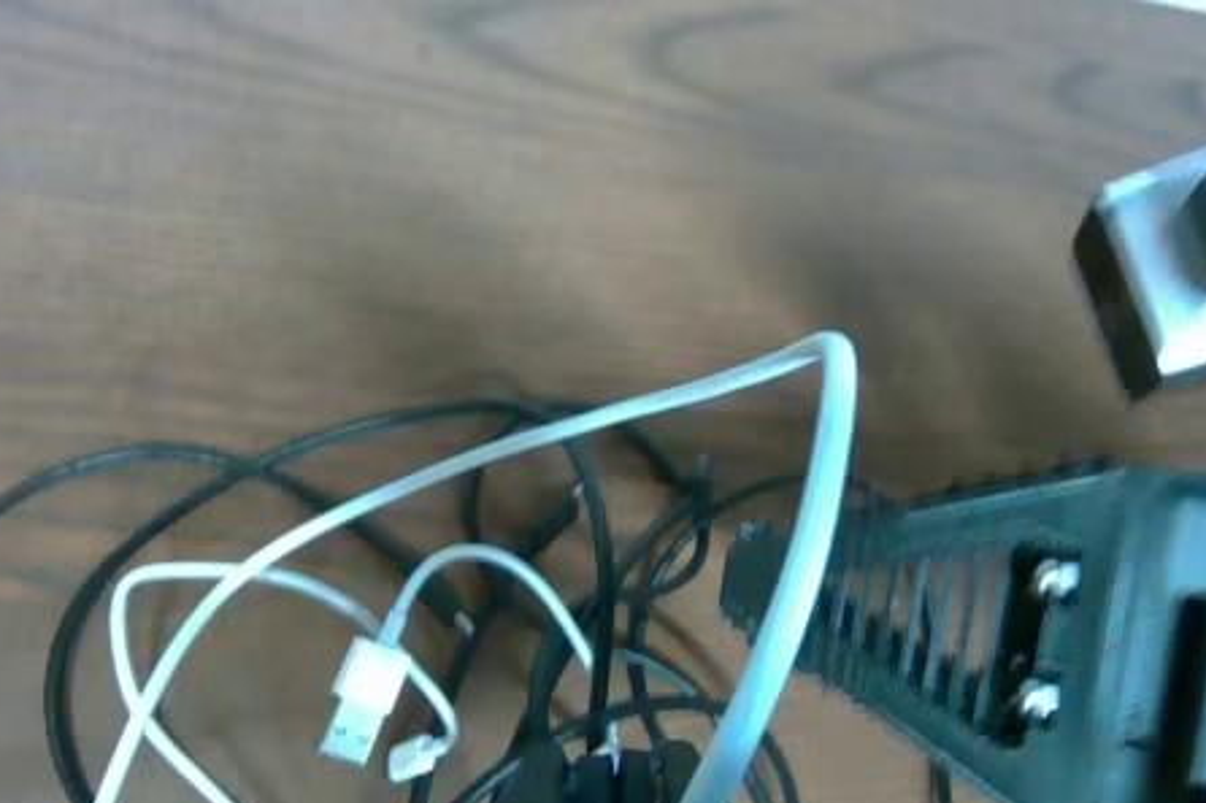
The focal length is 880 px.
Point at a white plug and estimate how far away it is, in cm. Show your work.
Pixel: (374, 666)
Edge pixels: (335, 758), (385, 647)
Size in pixels = √((385 - 335)² + (758 - 647)²) = 122 px
Physical size ≈ 3.6 cm
Depth = focal length · physical size / size in pixels = 880 · 3.6 / 122 = 26.0 cm
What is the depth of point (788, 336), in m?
0.365
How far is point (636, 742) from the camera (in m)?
0.287
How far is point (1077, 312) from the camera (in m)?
0.419
